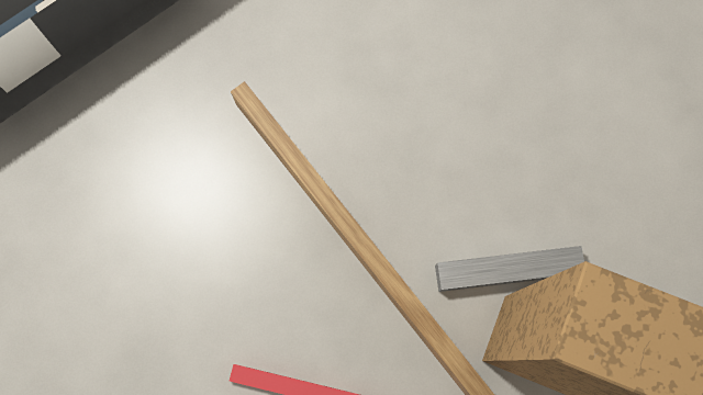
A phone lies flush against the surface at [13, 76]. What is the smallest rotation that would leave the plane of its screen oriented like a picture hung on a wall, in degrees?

23

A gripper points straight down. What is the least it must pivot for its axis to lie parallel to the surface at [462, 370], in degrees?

90

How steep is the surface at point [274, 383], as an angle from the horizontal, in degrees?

0

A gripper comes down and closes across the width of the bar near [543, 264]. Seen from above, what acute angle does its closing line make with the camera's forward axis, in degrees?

7

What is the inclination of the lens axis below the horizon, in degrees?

78

